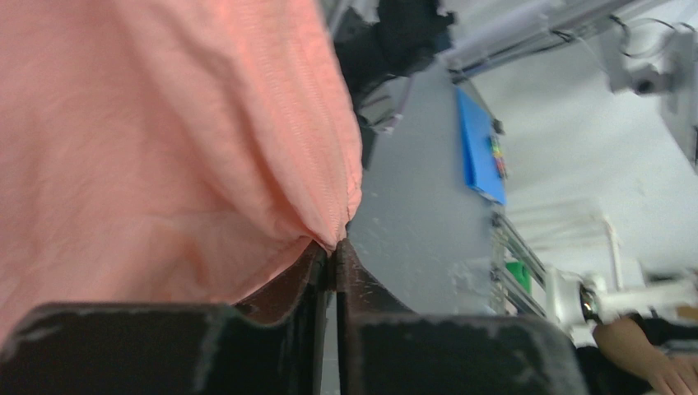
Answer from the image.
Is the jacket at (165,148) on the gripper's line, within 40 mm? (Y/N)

N.

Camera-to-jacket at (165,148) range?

177 mm.

